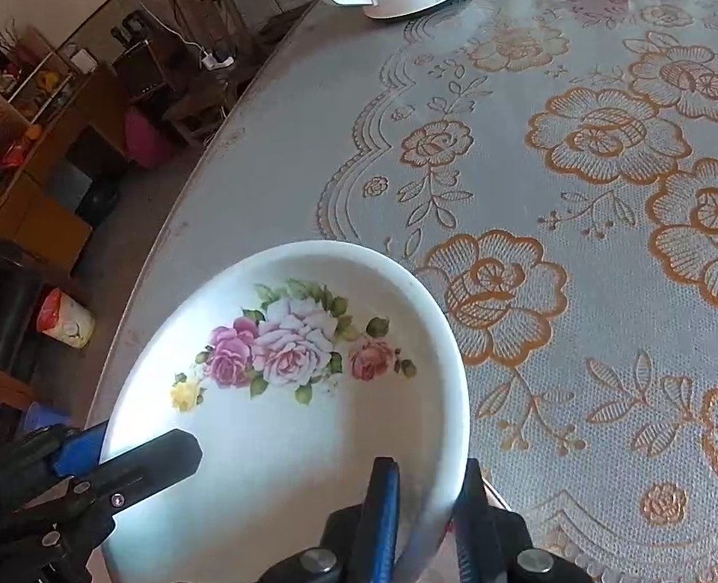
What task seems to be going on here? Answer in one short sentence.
The gripper seems to be picking up or placing a dish at the table.
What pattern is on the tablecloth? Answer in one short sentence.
It has orange outlined flowers with leafy sprigs on a pale grey background.
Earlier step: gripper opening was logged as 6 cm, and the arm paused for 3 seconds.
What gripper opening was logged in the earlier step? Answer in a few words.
6 cm
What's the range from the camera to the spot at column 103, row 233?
approximately 246.7 centimeters
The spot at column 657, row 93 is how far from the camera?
approximately 27.4 centimeters
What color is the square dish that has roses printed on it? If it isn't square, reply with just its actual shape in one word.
Round
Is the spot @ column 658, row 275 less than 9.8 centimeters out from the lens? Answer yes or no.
no
